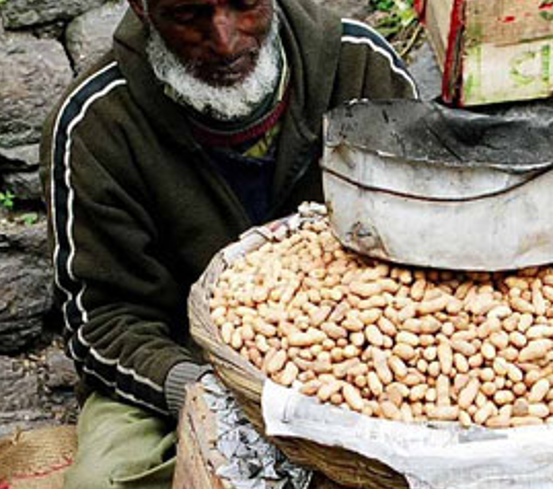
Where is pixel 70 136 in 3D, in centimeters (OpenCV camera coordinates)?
(-47, -25, 314)

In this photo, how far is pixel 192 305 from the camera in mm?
2557

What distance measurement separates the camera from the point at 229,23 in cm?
283

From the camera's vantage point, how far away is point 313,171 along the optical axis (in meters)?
3.31

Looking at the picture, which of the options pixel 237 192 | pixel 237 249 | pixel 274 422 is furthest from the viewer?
pixel 237 192

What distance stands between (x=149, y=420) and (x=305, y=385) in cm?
108

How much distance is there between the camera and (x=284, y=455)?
246cm

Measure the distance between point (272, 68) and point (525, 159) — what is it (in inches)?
27.5

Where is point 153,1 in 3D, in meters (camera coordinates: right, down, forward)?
(-0.26, -0.51, 2.85)

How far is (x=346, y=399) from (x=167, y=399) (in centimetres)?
93

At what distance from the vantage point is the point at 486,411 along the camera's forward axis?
2.11m

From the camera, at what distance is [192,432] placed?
268cm

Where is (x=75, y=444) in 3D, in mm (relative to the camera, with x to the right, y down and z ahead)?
(-555, 554, 3725)

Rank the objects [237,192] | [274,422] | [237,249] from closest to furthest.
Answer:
1. [274,422]
2. [237,249]
3. [237,192]

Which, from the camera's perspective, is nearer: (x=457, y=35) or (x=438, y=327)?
(x=438, y=327)

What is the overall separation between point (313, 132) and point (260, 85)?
0.29 metres

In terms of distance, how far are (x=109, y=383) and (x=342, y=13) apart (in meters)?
2.13

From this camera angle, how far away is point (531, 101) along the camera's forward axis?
436cm

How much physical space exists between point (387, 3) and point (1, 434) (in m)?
2.05

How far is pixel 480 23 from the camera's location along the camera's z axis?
4.10 meters

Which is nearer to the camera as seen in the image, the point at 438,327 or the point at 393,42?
the point at 438,327

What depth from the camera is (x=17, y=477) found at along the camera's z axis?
3.63 meters
